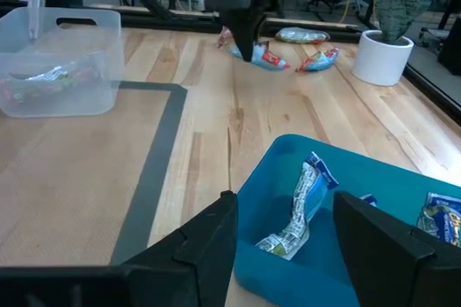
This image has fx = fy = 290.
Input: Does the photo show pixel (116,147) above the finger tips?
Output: yes
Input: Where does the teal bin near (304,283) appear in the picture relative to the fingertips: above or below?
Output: below
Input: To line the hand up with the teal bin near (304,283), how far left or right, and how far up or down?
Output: 1.4 centimetres to the right / 7.7 centimetres down
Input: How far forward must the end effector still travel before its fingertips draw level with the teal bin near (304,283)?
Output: 4.1 centimetres
